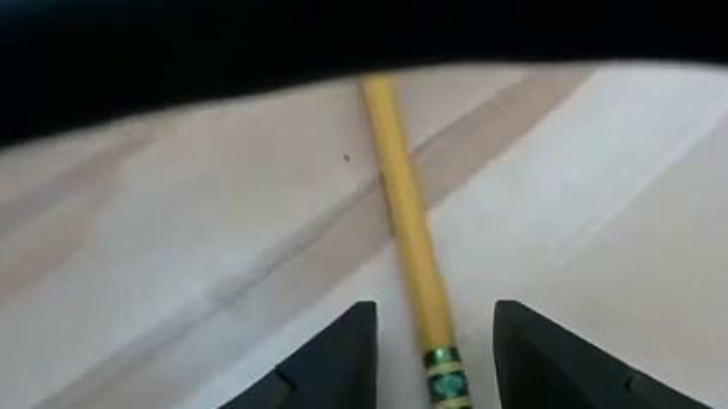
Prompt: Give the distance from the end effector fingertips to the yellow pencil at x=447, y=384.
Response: 1.1 cm

